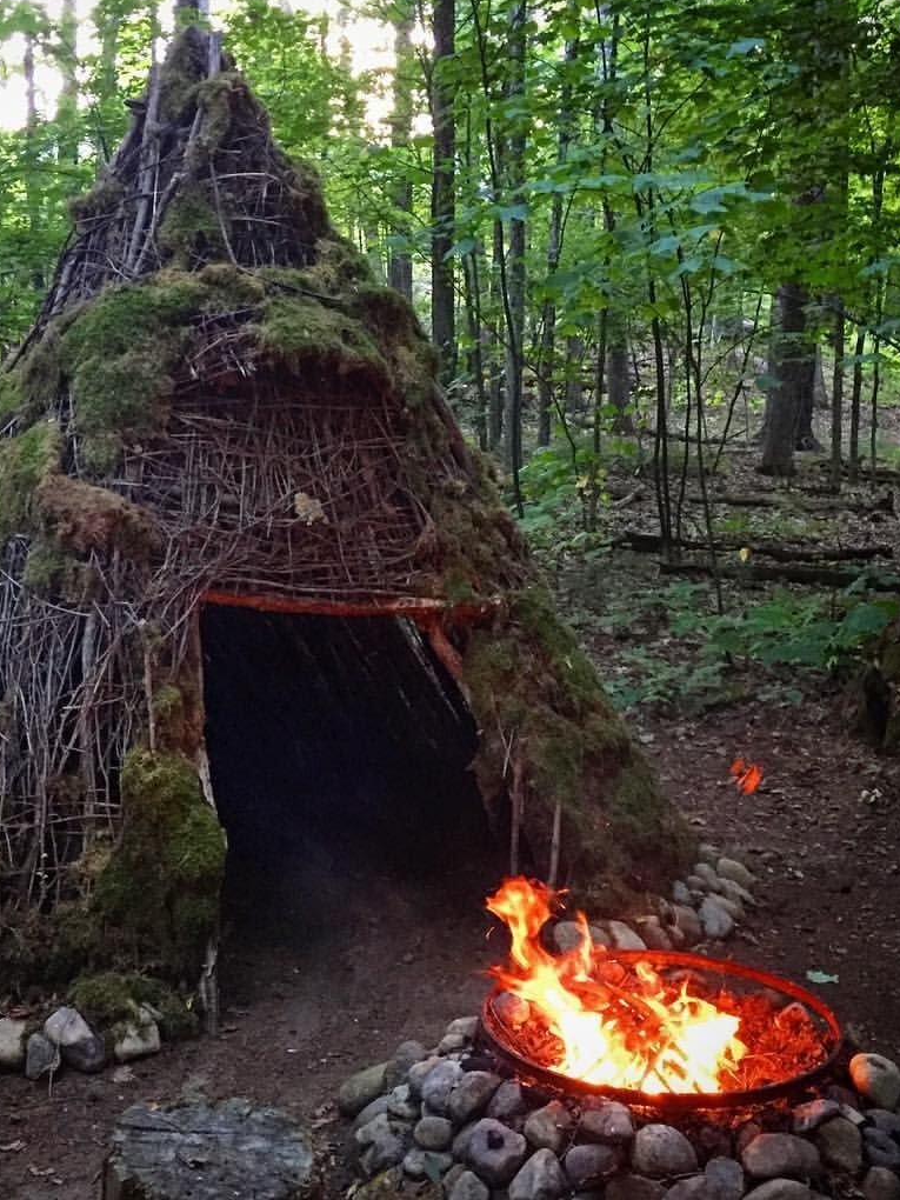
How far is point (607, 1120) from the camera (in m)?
3.162
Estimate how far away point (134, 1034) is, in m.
4.055
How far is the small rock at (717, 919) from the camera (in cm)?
514.1
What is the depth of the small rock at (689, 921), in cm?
505.5
